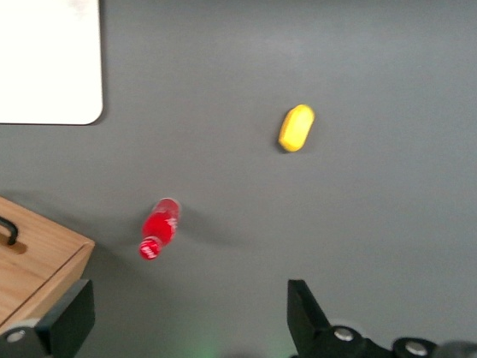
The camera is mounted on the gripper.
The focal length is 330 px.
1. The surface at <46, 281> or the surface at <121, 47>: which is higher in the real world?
The surface at <46, 281>
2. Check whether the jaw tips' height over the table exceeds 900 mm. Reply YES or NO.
NO
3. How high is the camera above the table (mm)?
Roughly 614 mm
